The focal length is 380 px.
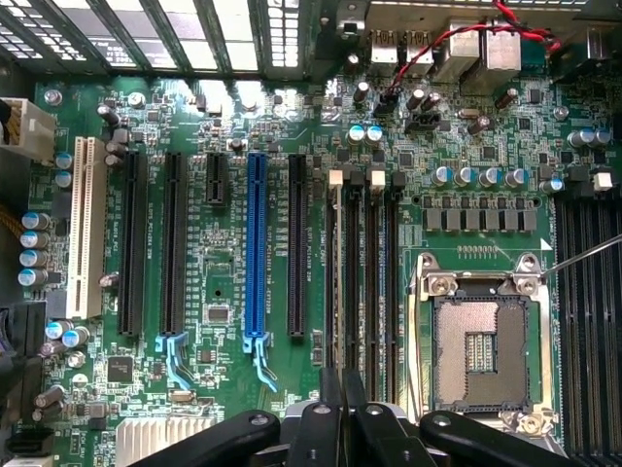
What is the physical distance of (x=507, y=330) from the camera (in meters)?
0.200

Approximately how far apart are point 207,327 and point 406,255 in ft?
0.358

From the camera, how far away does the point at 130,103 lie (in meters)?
0.198

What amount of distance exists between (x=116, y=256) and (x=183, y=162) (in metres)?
0.058

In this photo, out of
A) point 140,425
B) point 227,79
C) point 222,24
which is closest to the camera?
point 222,24

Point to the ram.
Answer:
(337, 282)

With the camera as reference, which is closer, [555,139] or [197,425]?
[197,425]

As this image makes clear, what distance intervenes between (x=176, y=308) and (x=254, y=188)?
71mm

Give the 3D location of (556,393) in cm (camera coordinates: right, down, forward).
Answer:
(13.0, 8.2, 20.0)

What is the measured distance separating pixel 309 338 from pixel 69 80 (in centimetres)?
18.3

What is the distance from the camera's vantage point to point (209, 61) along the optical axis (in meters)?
0.189

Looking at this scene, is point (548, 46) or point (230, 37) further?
point (548, 46)

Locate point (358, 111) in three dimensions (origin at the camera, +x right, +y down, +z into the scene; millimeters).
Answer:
(26, -68, 206)

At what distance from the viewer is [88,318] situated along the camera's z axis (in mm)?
190

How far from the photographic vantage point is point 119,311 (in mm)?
186

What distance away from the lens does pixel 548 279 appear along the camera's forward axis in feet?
0.668

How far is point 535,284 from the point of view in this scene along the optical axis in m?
0.198

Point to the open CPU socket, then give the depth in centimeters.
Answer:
(481,350), 19.9 centimeters

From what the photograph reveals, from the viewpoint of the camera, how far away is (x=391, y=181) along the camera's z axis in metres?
0.191
